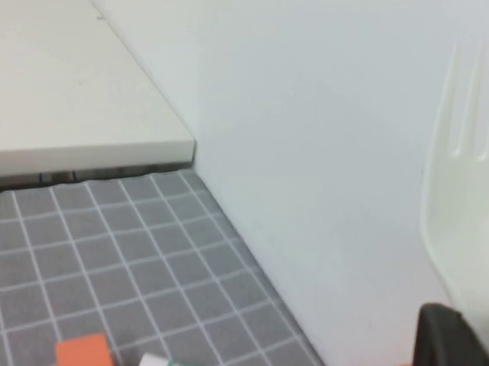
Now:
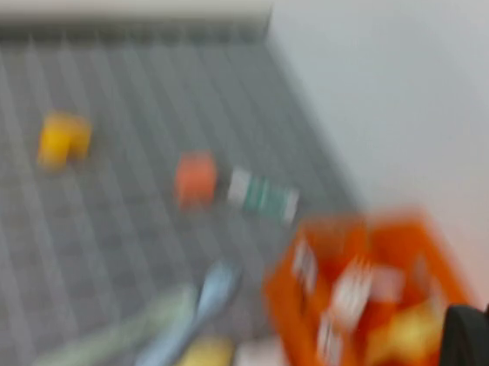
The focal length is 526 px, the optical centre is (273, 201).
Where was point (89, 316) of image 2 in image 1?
out of view
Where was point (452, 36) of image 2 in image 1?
[404, 129]
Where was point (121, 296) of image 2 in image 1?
out of view
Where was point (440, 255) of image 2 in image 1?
out of view
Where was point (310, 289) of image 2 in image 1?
out of view
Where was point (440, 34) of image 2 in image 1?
[390, 131]
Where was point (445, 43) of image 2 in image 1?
[399, 139]
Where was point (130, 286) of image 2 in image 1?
out of view
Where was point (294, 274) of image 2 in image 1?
out of view
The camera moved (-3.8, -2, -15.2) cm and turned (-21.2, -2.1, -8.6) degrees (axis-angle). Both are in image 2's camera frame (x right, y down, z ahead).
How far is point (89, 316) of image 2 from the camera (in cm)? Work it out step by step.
In image 1: out of view, so can't triangulate
Depth by eye ≈ 49.6 cm
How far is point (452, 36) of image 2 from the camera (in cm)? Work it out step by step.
In image 1: (404, 129)
Lens distortion: small
Without the rotation = (404, 129) rotated by (21.2, 2.1, 8.6) degrees = (469, -65)
Parallax in y = -65 - 36 = -101 px
Pixels from centre = -65 - 201 = -266 px
Depth = (focal length · move down - pixels from centre · move ahead) / parallax = (526 · (-2) - (-266) · (-15.2)) / (-101) = (-1052 - 4043.2) / (-101) = -5095.2 / (-101) = 50.4 cm
